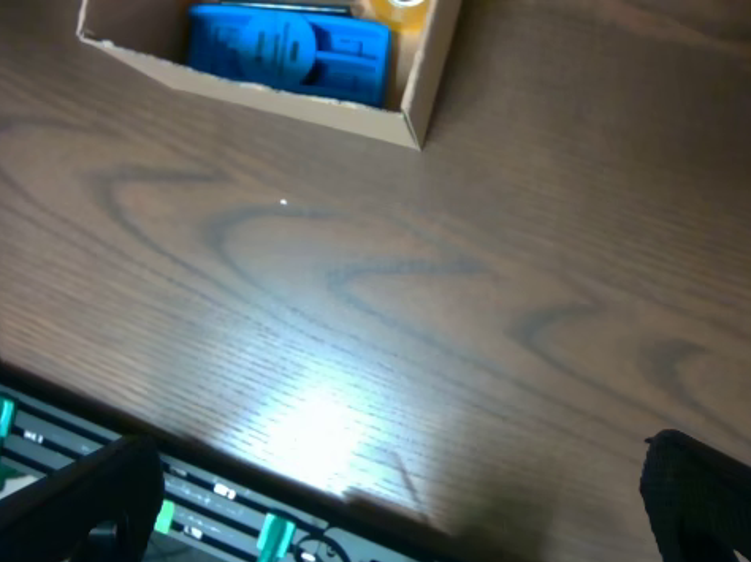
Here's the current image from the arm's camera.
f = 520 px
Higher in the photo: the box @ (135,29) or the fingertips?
the box @ (135,29)
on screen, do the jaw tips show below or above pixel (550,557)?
above
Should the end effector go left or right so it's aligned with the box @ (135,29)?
left
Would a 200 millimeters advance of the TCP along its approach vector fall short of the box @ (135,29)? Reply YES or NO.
YES
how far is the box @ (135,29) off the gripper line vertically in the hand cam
up: 83 millimeters
